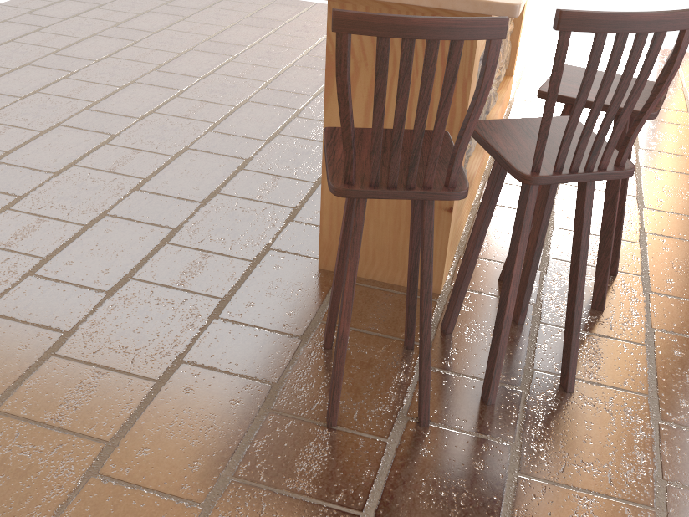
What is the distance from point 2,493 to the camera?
212 cm

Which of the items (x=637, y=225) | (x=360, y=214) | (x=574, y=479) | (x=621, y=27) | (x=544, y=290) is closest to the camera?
(x=621, y=27)

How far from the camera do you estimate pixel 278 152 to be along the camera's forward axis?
4.17 m

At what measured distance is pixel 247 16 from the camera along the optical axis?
21.5 feet

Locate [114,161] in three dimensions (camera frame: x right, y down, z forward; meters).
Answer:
(-1.22, -0.52, 3.98)

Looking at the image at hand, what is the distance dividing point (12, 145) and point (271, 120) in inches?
57.7

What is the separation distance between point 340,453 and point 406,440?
8.7 inches

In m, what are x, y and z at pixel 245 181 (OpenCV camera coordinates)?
(-0.51, -0.40, 3.85)

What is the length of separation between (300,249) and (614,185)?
4.42 feet

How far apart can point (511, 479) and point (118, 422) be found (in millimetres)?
1245

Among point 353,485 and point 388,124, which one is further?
point 388,124

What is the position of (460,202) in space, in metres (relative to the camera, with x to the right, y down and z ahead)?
(0.52, -0.25, 3.33)

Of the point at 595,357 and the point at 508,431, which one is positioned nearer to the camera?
the point at 508,431

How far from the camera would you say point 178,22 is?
20.6 feet

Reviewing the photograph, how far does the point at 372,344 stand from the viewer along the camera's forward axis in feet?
9.08

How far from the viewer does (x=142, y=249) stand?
3.25 m

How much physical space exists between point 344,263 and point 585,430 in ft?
3.20

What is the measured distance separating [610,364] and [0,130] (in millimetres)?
3482

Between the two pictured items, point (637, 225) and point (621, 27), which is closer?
point (621, 27)

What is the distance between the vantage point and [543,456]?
2.33 metres

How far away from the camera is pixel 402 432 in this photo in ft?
7.84

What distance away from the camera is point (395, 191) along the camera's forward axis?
1961 millimetres

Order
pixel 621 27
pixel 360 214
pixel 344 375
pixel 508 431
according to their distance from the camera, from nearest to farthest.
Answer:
pixel 621 27, pixel 360 214, pixel 508 431, pixel 344 375
